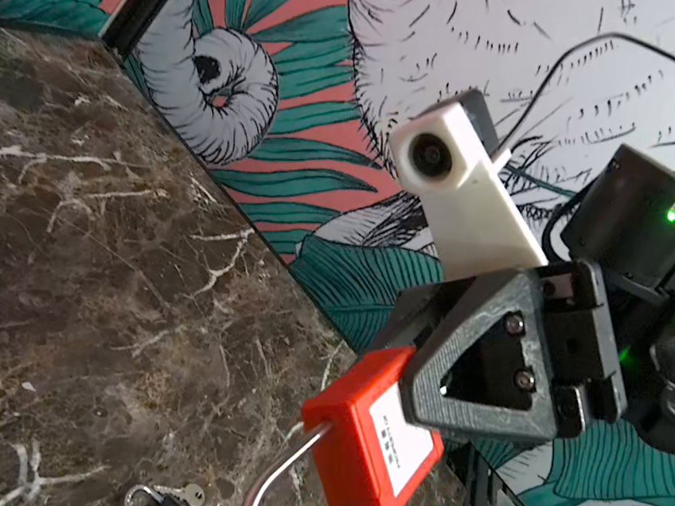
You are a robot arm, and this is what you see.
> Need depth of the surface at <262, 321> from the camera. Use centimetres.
58 centimetres
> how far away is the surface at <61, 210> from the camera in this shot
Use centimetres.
47 centimetres
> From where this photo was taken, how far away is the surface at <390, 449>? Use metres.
0.16 metres
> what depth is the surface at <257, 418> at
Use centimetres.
49 centimetres
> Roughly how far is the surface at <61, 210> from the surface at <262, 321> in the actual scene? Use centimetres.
22 centimetres
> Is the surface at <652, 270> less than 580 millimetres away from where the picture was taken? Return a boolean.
True
